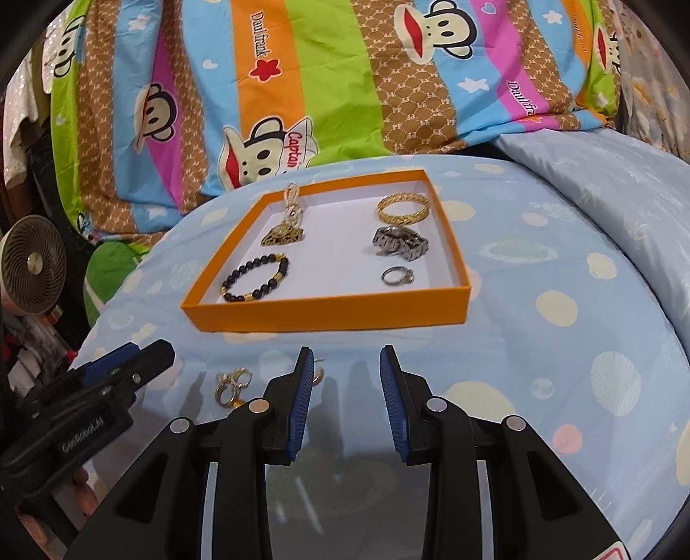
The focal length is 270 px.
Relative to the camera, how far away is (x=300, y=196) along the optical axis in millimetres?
317

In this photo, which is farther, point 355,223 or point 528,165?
point 528,165

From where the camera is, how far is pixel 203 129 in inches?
18.18

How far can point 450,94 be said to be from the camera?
1.246ft

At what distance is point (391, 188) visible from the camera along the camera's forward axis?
11.67 inches

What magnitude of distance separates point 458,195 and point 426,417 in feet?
0.907

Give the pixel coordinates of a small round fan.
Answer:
(32,263)

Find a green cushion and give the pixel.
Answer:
[108,272]

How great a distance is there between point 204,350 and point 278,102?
483mm

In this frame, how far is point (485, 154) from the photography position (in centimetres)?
39.8

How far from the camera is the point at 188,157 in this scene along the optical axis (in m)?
0.517

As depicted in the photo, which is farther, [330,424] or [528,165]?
[528,165]

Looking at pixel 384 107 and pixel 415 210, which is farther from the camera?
pixel 384 107

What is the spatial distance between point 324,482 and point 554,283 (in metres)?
0.201

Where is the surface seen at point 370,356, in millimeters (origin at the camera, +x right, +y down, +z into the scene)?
(14, 39, 152)

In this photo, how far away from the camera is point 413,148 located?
0.419 meters

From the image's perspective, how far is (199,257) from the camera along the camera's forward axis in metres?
0.299

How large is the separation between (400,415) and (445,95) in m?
0.538

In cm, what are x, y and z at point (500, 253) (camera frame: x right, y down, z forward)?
(12.7, -3.0, 19.4)
